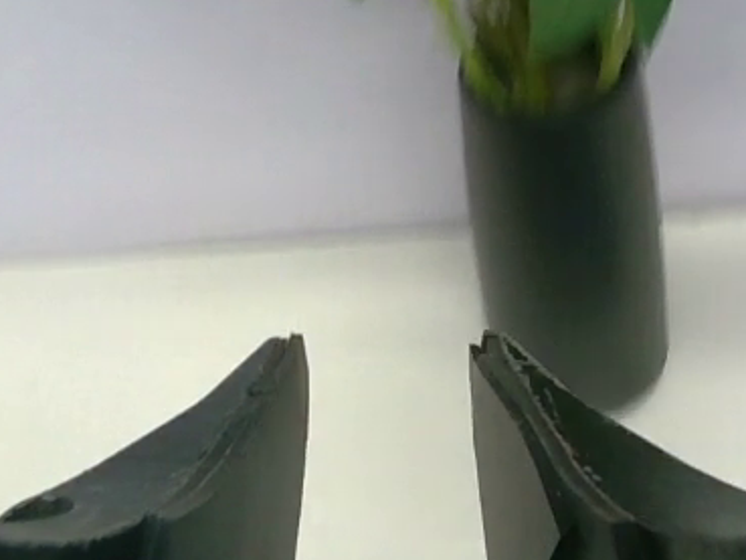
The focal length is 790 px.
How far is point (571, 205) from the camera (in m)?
0.32
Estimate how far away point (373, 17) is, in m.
0.42
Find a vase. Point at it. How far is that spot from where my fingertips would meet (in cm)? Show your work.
Where the fingertips would meet: pixel (387, 352), depth ≈ 14.9 cm
Vase: pixel (565, 217), depth ≈ 32.2 cm
Forward = object depth − fingertip depth = 32.2 − 14.9 = 17.3 cm
Right of the fingertips ≈ 7.1 cm
Down from the fingertips ≈ -3.5 cm
Distance = √(forward² + right² + down²) = √(17.3² + 7.1² + (-3.5)²) = 19.0 cm
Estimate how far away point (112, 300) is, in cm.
58.9
